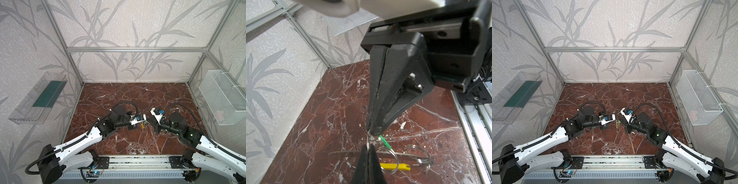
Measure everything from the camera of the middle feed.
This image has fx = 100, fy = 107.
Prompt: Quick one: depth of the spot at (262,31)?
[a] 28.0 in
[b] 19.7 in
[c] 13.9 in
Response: [b] 19.7 in

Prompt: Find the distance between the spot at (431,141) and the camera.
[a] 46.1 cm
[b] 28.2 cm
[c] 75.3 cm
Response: [b] 28.2 cm

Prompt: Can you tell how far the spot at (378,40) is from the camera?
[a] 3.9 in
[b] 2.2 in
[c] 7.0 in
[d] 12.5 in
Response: [a] 3.9 in

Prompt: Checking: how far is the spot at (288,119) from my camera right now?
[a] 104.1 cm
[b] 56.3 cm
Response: [b] 56.3 cm

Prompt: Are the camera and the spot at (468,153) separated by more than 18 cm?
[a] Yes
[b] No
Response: [a] Yes

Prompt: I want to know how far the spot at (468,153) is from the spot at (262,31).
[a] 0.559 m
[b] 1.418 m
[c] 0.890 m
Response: [c] 0.890 m

